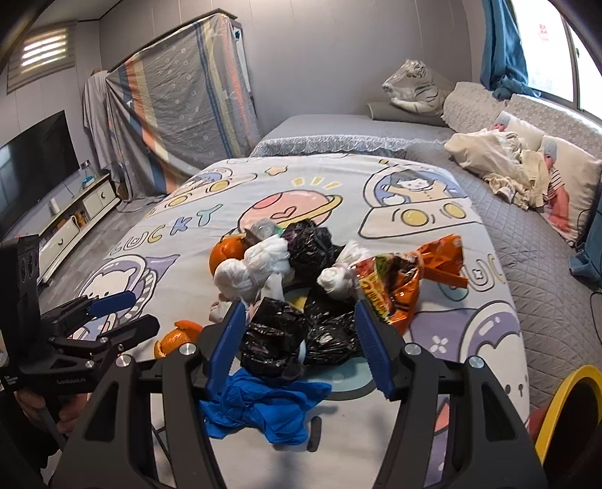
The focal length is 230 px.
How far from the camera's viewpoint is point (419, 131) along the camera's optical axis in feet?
4.55

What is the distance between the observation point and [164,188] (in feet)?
6.87

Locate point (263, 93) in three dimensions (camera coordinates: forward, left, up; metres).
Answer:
(1.924, 0.366, 1.502)

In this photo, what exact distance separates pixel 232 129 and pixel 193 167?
1.818 ft

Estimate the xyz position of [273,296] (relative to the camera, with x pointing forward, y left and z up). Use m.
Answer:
(0.211, 0.026, -0.049)

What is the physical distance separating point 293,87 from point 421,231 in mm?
2186

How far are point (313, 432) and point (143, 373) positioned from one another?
0.454 ft

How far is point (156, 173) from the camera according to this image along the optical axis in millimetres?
2013

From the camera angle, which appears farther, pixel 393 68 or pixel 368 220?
pixel 393 68

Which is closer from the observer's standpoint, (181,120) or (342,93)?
(181,120)

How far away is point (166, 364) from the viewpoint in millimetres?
65

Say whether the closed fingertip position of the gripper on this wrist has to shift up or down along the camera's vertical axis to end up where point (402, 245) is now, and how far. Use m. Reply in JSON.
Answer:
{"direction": "up", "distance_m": 0.036}

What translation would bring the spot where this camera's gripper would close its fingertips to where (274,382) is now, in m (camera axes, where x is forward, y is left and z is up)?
(0.014, 0.020, -0.062)

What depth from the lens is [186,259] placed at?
1.059 ft

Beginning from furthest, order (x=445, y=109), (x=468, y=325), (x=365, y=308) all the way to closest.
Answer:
(x=445, y=109) → (x=468, y=325) → (x=365, y=308)

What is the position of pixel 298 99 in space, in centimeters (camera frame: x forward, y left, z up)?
(194.3, 2.2, 142.4)

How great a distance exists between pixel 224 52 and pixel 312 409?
2.08 metres

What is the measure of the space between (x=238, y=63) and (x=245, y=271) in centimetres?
200.5

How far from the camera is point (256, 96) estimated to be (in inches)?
76.60

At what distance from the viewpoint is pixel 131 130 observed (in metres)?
1.68

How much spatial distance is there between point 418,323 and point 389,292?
46 millimetres

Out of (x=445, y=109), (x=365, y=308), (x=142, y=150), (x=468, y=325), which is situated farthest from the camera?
(x=142, y=150)

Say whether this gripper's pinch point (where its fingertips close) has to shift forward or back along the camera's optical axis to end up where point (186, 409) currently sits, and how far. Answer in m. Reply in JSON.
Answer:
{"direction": "back", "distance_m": 0.081}

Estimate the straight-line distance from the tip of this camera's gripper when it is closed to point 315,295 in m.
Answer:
0.10

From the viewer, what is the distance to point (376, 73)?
1650 mm

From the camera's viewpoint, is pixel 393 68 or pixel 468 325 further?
pixel 393 68

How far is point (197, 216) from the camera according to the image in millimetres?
419
